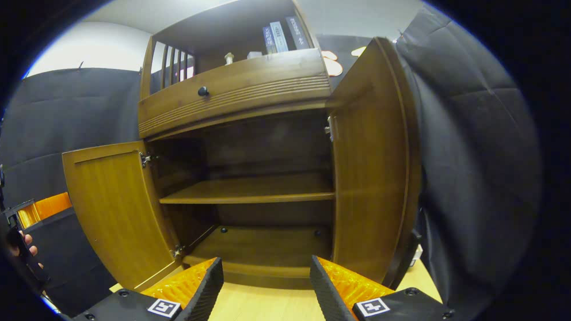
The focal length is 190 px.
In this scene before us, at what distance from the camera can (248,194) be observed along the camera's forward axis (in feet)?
1.307

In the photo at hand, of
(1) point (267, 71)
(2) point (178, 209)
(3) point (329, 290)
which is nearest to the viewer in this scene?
(3) point (329, 290)

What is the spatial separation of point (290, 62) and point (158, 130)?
0.349 meters

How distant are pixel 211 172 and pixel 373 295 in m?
0.692

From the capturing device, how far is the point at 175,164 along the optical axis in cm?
50.8

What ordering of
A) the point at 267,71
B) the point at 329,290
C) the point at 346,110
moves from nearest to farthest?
the point at 329,290, the point at 346,110, the point at 267,71

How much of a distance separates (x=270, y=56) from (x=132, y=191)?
47.5 centimetres

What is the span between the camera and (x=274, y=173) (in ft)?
2.100

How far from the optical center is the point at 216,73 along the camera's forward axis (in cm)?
34.1

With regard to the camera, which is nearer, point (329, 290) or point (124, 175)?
point (329, 290)

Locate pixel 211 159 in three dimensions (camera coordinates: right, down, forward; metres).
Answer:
(-0.280, -0.009, 0.662)

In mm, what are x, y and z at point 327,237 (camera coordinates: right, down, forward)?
(142, 277, 540)

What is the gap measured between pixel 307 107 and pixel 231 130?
15.03 inches

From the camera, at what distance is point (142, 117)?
0.376 metres

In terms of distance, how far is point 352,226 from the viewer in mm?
253

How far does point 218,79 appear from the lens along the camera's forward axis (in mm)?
342

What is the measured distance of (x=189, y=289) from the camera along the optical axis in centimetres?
6.8

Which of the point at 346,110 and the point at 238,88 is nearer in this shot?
the point at 346,110

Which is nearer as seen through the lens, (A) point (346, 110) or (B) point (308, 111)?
(A) point (346, 110)

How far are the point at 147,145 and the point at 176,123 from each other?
136mm

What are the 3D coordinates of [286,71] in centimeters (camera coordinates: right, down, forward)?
(0.7, -20.1, 32.5)

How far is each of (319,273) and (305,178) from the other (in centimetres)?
41.7

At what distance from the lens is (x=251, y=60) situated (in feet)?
1.086
